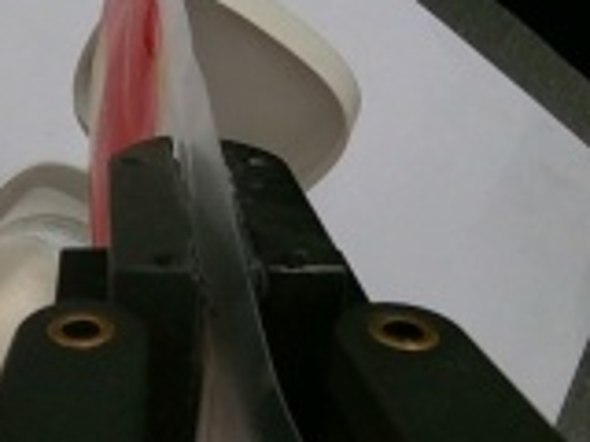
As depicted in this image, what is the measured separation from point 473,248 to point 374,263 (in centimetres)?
6.4

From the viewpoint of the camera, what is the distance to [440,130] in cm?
46.6

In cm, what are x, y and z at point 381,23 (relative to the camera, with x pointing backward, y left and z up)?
(-47.6, -4.7, 11.3)

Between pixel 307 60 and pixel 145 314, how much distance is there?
0.12 meters

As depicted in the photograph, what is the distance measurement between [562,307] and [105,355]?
419 millimetres

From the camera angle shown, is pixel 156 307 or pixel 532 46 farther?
pixel 532 46

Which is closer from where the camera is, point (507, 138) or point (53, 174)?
point (53, 174)

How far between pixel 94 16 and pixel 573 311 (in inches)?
11.56

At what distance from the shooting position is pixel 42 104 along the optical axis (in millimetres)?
355

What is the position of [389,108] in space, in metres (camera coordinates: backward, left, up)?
(-0.455, -0.048, 0.061)

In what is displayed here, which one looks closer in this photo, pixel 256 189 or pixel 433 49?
pixel 256 189

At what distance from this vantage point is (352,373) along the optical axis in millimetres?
75

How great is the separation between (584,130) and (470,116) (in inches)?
43.87

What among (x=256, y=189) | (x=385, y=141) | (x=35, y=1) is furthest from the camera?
(x=385, y=141)

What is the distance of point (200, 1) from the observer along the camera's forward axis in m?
0.19

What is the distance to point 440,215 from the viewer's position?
44.3cm

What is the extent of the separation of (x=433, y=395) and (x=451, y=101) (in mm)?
421

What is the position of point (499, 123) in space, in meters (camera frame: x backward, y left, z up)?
(-0.489, -0.112, 0.056)

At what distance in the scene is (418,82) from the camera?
18.57 inches

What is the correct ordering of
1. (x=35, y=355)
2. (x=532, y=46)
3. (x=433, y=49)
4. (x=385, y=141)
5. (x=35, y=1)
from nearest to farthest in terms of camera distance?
1. (x=35, y=355)
2. (x=35, y=1)
3. (x=385, y=141)
4. (x=433, y=49)
5. (x=532, y=46)

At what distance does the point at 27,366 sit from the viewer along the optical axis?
68 millimetres

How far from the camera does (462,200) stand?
45.5cm

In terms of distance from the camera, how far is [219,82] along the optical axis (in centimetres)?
21.3
